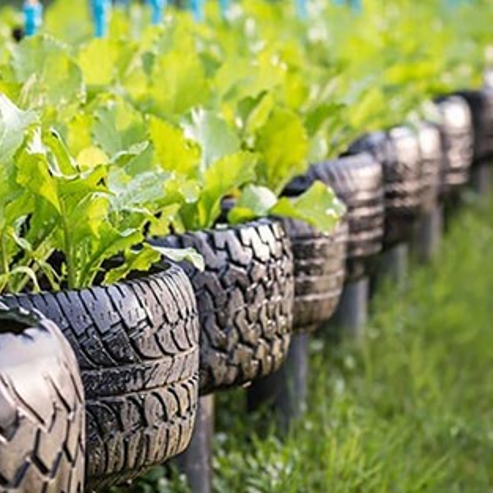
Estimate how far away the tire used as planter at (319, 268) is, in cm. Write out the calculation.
Edges: (305, 222), (306, 331)
Actual size ≈ 24.7 cm
Size in pixels = √((306 − 305)² + (331 − 222)²) = 109 px
Focal length ≈ 1710 px
Distance = focal length × actual size ÷ size in pixels = 1710 × 24.7 ÷ 109 = 387.5 cm
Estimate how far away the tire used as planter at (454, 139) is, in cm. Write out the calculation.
Edges: (453, 95), (460, 187)
Actual size ≈ 34.2 cm
Size in pixels = √((460 − 453)² + (187 − 95)²) = 92 px
Distance = focal length × actual size ÷ size in pixels = 1710 × 34.2 ÷ 92 = 635.7 cm
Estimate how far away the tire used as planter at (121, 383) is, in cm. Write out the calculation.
Edges: (46, 292), (131, 478)
Actual size ≈ 30.6 cm
Size in pixels = √((131 − 46)² + (478 − 292)²) = 205 px
Distance = focal length × actual size ÷ size in pixels = 1710 × 30.6 ÷ 205 = 255.2 cm
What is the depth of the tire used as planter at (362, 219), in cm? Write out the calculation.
Edges: (322, 161), (366, 274)
Actual size ≈ 31.1 cm
Size in pixels = √((366 − 322)² + (274 − 161)²) = 121 px
Distance = focal length × actual size ÷ size in pixels = 1710 × 31.1 ÷ 121 = 439.5 cm
